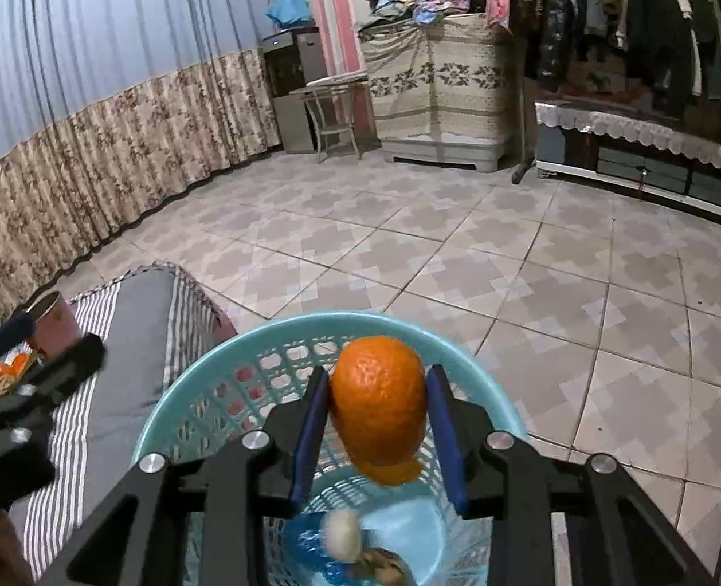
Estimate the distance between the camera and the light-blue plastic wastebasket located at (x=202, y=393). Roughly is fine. Around 10 inches.
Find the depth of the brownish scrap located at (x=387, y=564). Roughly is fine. 11 inches.
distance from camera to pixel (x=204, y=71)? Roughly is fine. Pixel (x=204, y=71) sits about 84 inches away.
